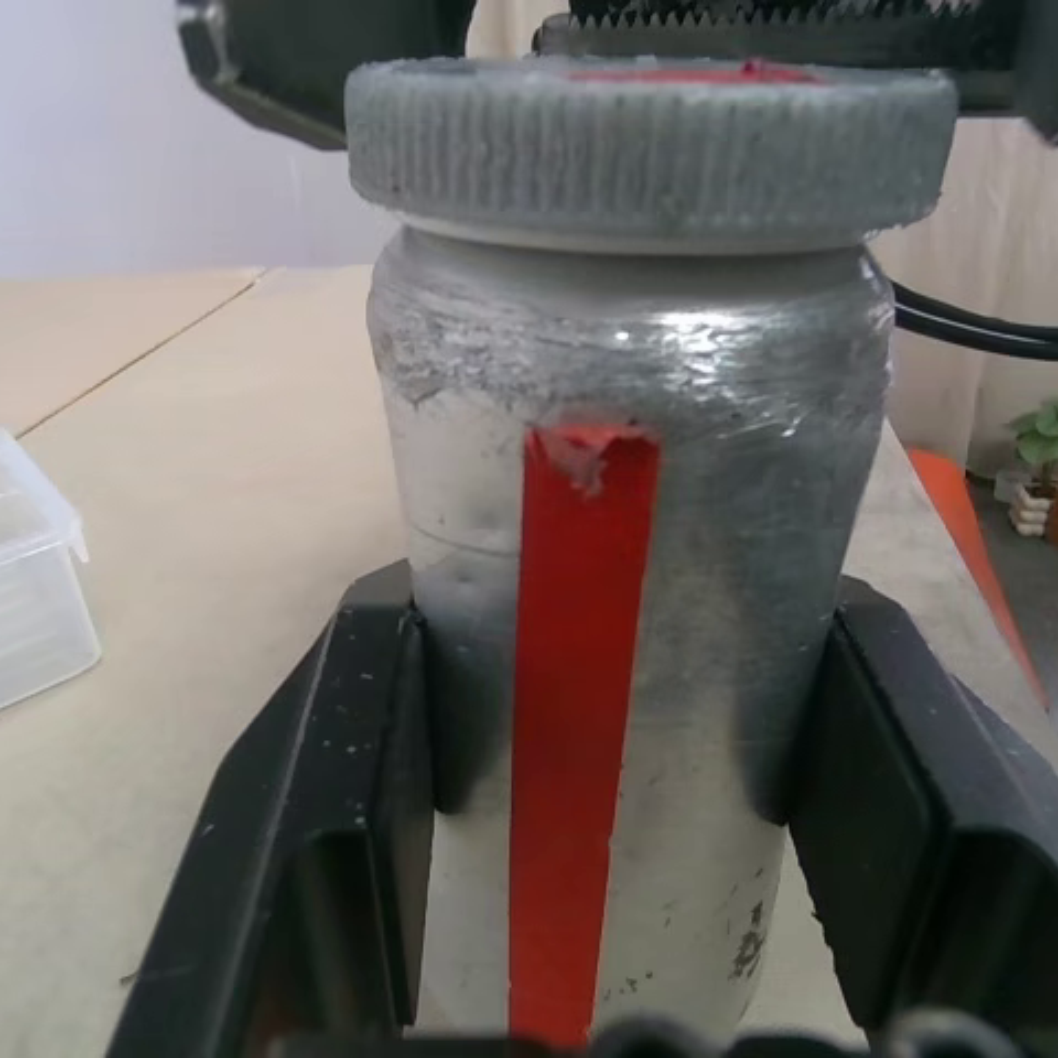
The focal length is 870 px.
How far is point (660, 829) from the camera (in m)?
0.077
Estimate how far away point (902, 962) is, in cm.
6.5
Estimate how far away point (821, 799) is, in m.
0.078
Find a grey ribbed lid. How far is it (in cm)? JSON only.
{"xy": [640, 155], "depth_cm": 5.5}
